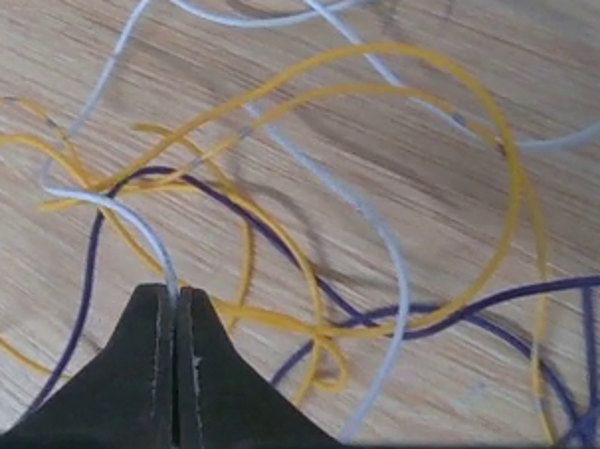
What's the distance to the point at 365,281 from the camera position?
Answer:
196 mm
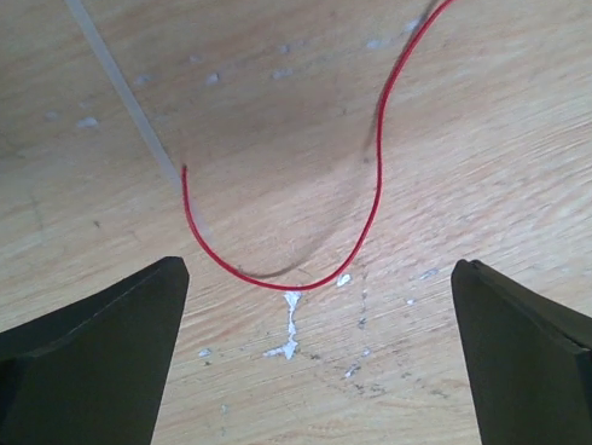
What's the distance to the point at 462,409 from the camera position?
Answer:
244 mm
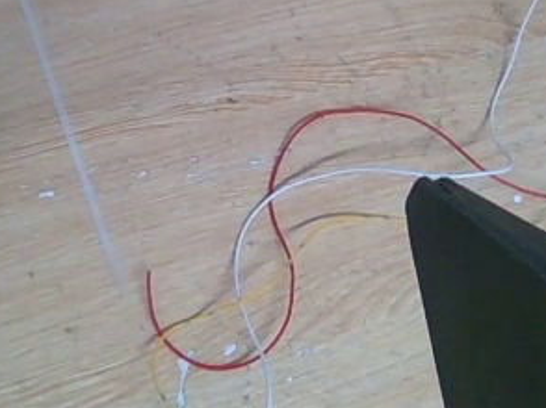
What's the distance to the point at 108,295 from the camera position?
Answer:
376 mm
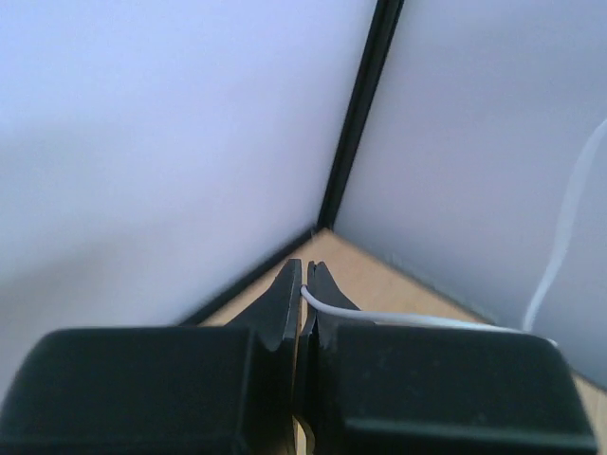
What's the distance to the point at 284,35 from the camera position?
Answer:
394 mm
